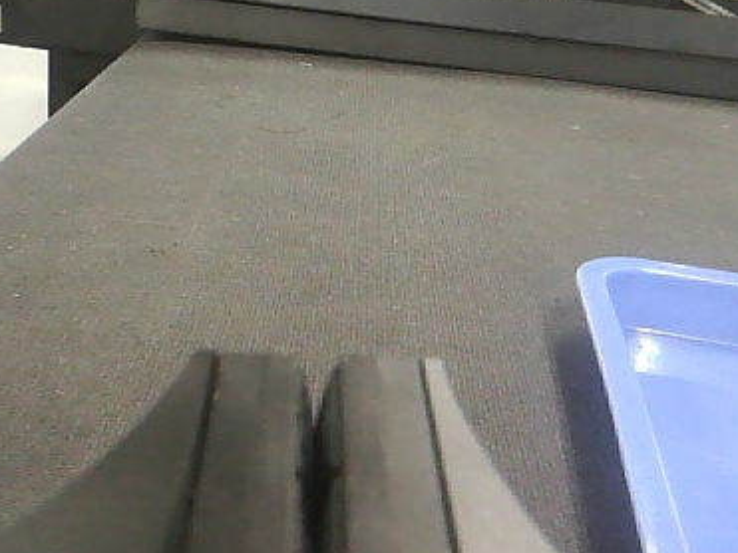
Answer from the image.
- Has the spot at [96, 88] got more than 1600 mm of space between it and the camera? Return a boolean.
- False
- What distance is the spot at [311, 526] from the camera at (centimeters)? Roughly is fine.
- ~9 cm
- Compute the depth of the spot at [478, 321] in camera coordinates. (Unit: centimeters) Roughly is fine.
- ~50 cm
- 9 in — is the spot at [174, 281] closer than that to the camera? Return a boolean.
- False
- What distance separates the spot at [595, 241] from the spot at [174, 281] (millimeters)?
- ~265 mm
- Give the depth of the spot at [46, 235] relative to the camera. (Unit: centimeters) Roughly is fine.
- ~53 cm
